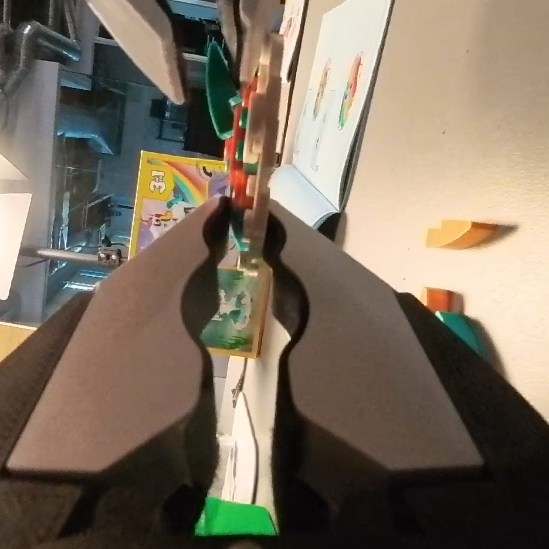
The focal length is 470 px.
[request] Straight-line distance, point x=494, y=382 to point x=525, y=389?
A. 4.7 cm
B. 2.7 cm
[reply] A.
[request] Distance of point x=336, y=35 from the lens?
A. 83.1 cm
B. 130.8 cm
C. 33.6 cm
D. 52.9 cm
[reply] C.
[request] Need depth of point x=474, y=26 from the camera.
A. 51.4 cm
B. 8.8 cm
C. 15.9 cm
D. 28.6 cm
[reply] C.
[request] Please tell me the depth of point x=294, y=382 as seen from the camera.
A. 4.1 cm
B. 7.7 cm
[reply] B.
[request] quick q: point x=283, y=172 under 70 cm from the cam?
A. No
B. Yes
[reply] B.
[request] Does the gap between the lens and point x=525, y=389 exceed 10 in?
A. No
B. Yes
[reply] A.
